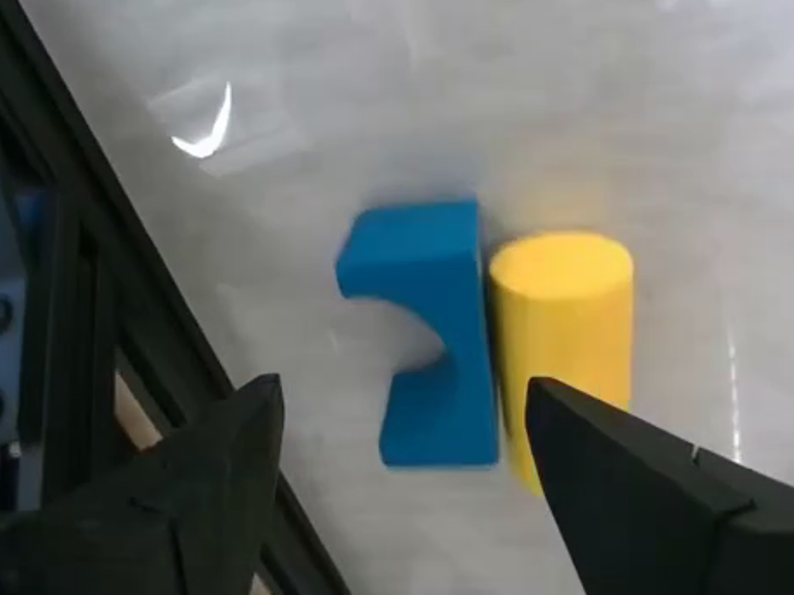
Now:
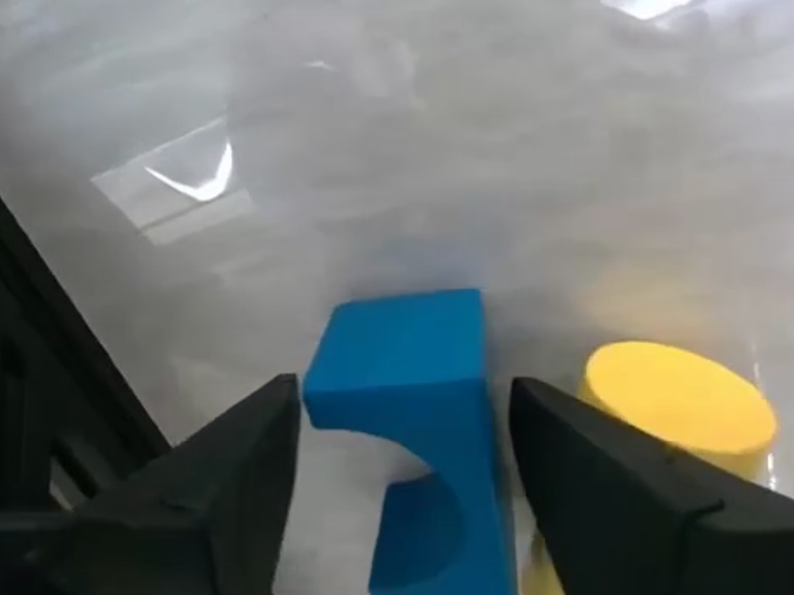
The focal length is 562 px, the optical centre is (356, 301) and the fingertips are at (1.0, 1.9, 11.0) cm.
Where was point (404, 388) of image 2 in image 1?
[415, 261]
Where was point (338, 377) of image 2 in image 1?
[365, 256]
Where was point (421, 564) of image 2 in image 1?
[420, 434]
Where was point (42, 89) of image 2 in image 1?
[116, 15]
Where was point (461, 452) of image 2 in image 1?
[454, 318]
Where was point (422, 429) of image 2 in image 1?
[430, 295]
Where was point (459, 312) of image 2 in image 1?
[458, 215]
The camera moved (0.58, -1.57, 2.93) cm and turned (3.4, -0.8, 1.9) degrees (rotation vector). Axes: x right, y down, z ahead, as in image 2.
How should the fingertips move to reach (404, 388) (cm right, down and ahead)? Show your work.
Same point in image 1: (415, 261)
Lens distortion: small
Without the rotation = (415, 261) rotated by (-3.4, 0.8, -1.9) degrees = (422, 292)
Disparity in y = 292 - 388 = -96 px
Pixels from centre = 292 - 301 = -9 px
Depth = (focal length * move down - pixels from centre * move ahead) / disparity = (562 * (-1.57) - (-9) * 2.93) / (-96) = (-882.34 - (-26.37)) / (-96) = -855.97 / (-96) = 8.9 cm
Right of the camera = (x - centre x) * depth / focal length = (404 - 356) * 8.9 / 562 = 0.8 cm
Down from the camera = (y - centre y) * depth / focal length = (388 - 301) * 8.9 / 562 = 1.4 cm
Offset = (right, down, depth) - fingertips = (0.8, 1.4, 8.9) - (1.0, 1.9, 11.0) = (-0.2, -0.5, -2.1) cm
Between the fingers? maybe
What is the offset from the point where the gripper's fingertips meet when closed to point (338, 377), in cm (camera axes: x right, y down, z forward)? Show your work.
Same point in image 1: (365, 256)
Lens distortion: small
Without the rotation = (365, 256) rotated by (-3.4, 0.8, -1.9) degrees = (372, 289)
Disparity in y = 289 - 377 = -88 px
Pixels from centre = 289 - 301 = -12 px
Depth = (focal length * move down - pixels from centre * move ahead) / disparity = (562 * (-1.57) - (-12) * 2.93) / (-88) = (-882.34 - (-35.16)) / (-88) = -847.18 / (-88) = 9.6 cm
Right of the camera = (x - centre x) * depth / focal length = (338 - 356) * 9.6 / 562 = -0.3 cm
Down from the camera = (y - centre y) * depth / focal length = (377 - 301) * 9.6 / 562 = 1.3 cm
Offset = (right, down, depth) - fingertips = (-0.3, 1.3, 9.6) - (1.0, 1.9, 11.0) = (-1.3, -0.6, -1.4) cm
Between the fingers? maybe
